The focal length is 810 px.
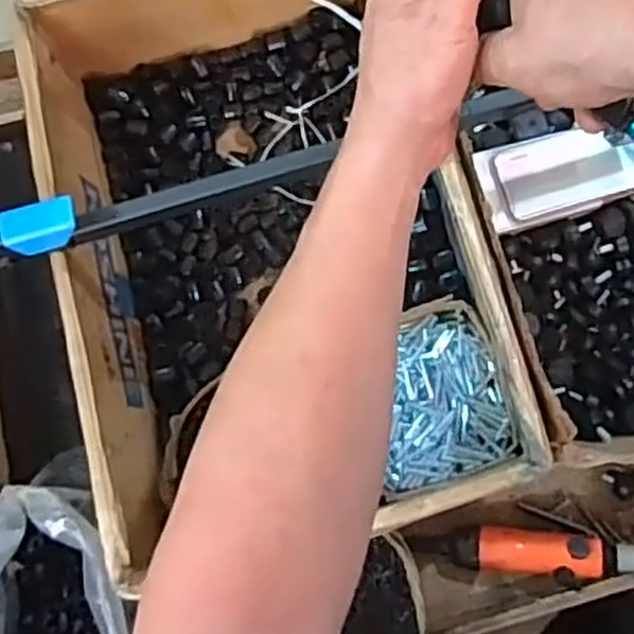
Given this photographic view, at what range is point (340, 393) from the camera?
39.5 cm

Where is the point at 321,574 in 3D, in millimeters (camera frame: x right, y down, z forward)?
(4, 113, 378)

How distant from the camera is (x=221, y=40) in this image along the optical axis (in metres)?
0.842

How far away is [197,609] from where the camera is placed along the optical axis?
0.349 meters

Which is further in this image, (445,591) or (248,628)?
(445,591)

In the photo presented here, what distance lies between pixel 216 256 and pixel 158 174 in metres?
0.106

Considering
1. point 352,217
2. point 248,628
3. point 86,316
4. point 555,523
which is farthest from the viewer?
point 555,523

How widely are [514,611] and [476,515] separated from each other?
3.81 inches

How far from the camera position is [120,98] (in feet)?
2.742

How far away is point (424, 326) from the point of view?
2.495 feet

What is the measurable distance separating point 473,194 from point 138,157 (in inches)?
14.13

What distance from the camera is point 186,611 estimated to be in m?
0.349

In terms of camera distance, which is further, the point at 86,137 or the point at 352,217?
the point at 86,137

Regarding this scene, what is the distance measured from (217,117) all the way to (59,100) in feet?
0.526

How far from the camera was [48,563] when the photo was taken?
0.794 meters

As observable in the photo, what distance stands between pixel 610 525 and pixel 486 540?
133 millimetres

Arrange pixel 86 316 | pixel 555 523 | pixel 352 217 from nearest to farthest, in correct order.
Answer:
pixel 352 217
pixel 86 316
pixel 555 523

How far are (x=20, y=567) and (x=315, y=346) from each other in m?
0.525

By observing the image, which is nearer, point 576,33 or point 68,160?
point 576,33

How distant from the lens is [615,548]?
0.767 meters

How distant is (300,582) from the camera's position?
36.7 cm

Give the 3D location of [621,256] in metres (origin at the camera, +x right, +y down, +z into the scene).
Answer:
(0.300, -0.060, 0.769)

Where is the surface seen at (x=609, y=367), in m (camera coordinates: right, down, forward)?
(0.281, 0.048, 0.764)
